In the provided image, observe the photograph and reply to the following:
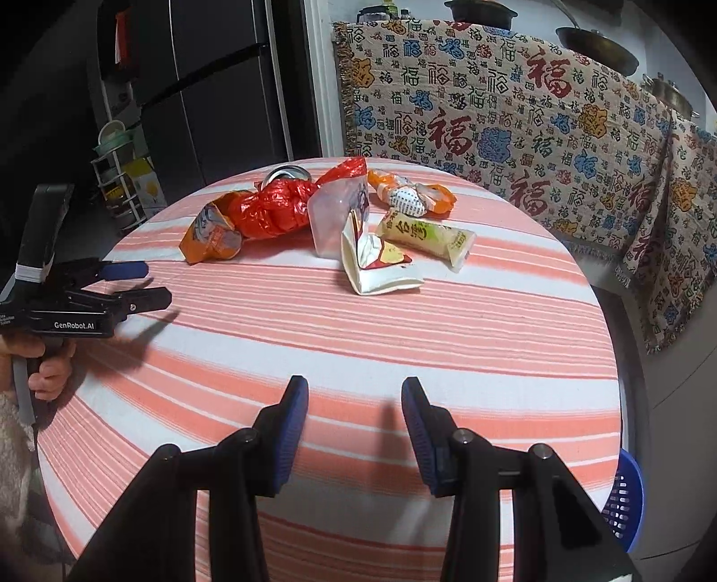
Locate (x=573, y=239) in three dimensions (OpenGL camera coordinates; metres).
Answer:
(0.655, 0.211, -0.604)

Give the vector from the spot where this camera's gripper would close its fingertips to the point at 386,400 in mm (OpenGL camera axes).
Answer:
(19, -16, -25)

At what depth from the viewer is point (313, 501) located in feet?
0.38

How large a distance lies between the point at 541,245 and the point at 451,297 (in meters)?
0.16

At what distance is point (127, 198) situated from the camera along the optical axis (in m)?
1.29

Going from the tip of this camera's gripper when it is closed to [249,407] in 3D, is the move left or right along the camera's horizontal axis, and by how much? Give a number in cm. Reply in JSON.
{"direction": "left", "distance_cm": 6.4}

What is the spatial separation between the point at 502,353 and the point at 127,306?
26.5 cm

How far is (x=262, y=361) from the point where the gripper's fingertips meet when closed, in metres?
0.08

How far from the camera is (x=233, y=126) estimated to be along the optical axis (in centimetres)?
70.2

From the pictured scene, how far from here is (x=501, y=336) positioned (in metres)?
0.18

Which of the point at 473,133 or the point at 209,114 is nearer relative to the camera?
the point at 473,133

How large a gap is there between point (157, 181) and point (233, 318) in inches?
57.51

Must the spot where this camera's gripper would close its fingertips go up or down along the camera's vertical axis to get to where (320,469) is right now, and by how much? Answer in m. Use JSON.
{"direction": "down", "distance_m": 0.048}

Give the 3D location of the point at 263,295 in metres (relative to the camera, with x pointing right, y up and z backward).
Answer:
(-0.074, 0.012, -0.219)

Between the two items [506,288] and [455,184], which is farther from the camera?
[455,184]

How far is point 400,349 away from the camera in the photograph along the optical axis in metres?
0.18

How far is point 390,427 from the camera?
142 millimetres

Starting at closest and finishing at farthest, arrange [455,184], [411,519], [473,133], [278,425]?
[278,425]
[411,519]
[455,184]
[473,133]

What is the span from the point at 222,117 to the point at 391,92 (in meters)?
0.56

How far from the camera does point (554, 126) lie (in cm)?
41.9

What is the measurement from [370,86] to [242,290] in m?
0.66

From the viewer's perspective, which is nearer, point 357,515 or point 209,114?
point 357,515

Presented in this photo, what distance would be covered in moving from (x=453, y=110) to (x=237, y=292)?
0.66 m

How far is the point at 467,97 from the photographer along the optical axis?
1.546 ft

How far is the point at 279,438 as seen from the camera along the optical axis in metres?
0.08

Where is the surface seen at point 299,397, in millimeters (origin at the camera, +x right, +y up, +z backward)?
(-22, -36, -107)

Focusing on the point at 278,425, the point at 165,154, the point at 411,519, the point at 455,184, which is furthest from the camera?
the point at 165,154
